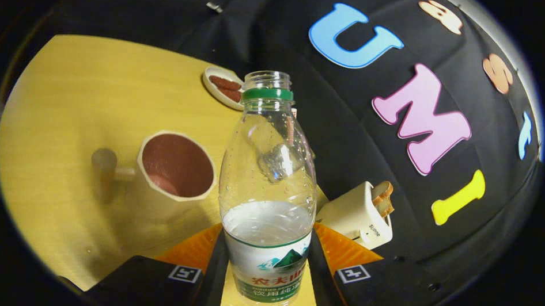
From the camera's point of view, which is nearer: the toaster or the spot at 301,104? Answer: toaster
Where in the image do you see an uncapped bottle, and how far from the camera (in cm)? Answer: 268,186, 9.9 cm
camera to the spot at 146,104 distance pls
I need it in cm. Number only. Answer: 31.9
Compute the depth of the spot at 288,213 in camera coordinates. I need it in cm. Number only. Answer: 9.9
